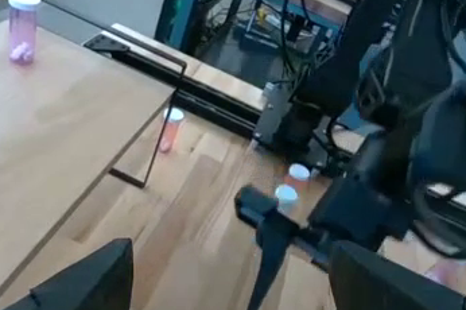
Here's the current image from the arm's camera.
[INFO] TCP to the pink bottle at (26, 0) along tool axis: 12.8 inches
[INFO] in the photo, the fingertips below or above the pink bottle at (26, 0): below
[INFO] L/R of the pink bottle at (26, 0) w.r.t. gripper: left
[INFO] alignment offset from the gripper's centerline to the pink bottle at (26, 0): left 6.6 inches; up 3.1 inches
